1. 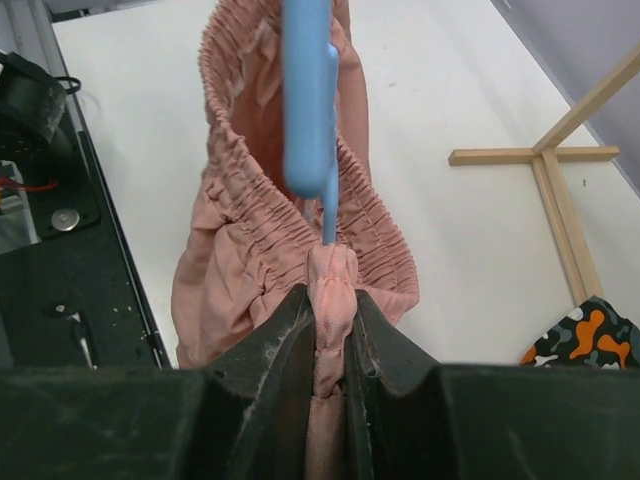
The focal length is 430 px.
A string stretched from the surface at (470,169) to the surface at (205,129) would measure 38.0 cm.
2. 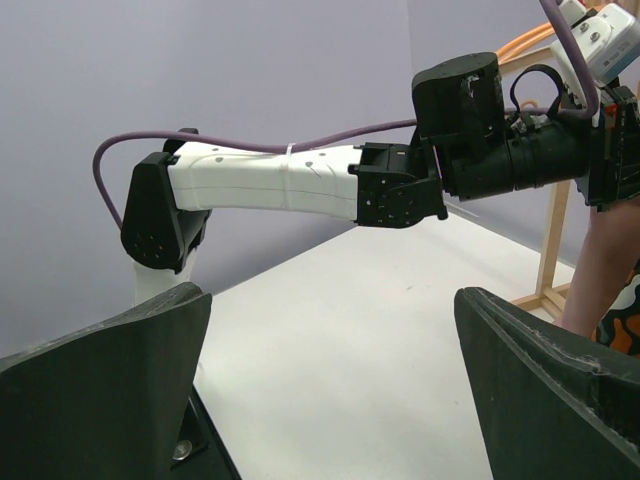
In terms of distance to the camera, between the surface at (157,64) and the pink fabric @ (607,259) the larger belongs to the surface at (157,64).
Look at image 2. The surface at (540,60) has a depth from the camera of 47.8 cm.
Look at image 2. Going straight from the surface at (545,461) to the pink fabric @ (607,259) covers 36.7 cm.
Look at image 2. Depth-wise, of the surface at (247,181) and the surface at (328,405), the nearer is the surface at (247,181).
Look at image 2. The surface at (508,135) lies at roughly 34.2 cm from the camera.
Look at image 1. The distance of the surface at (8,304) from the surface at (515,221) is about 63.3 cm.
